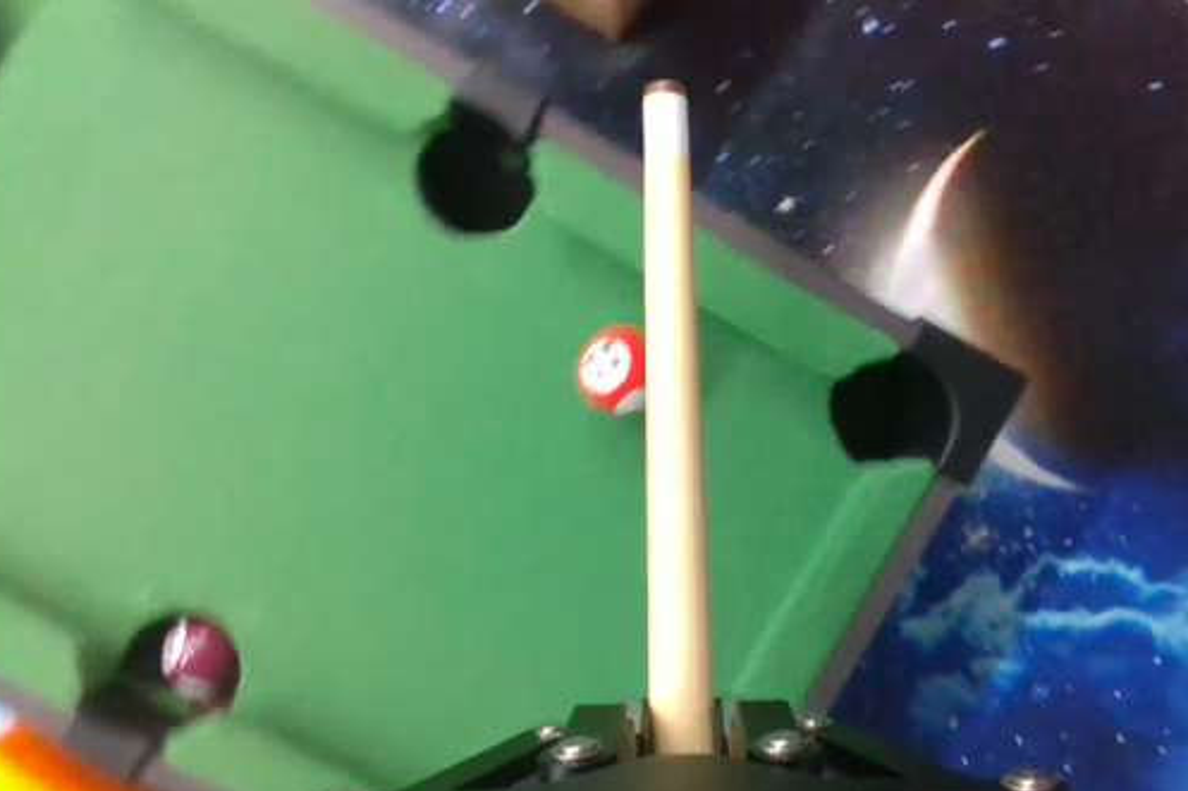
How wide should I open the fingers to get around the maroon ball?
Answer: 22 mm.
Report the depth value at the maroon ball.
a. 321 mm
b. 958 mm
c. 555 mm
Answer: a
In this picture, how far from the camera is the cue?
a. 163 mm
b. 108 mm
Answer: a
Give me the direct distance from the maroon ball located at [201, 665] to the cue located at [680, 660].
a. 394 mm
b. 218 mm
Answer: b
